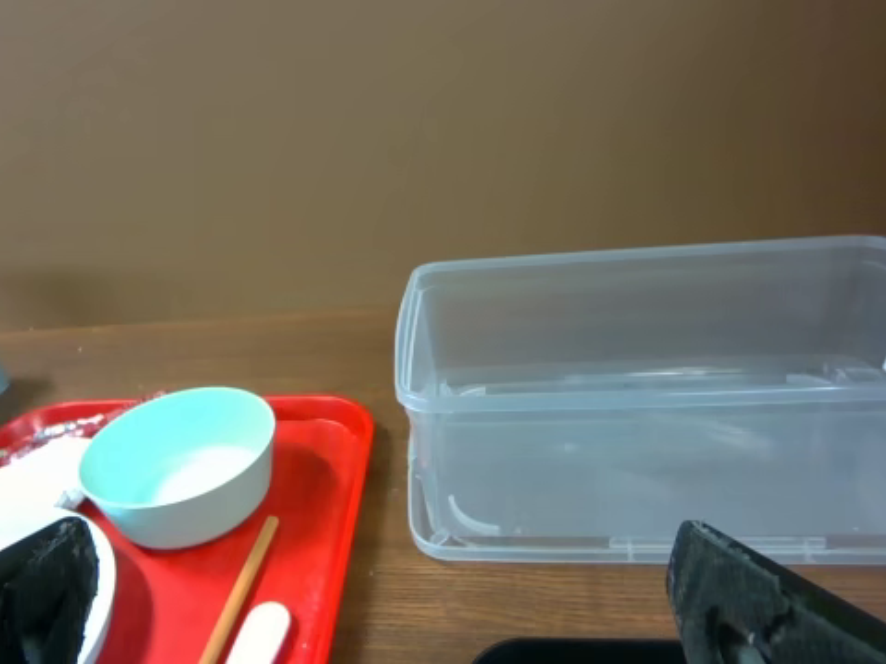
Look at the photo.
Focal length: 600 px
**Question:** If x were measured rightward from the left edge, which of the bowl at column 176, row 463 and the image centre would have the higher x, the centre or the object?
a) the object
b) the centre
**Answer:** b

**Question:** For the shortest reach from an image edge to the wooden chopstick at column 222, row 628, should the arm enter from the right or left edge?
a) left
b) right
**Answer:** a

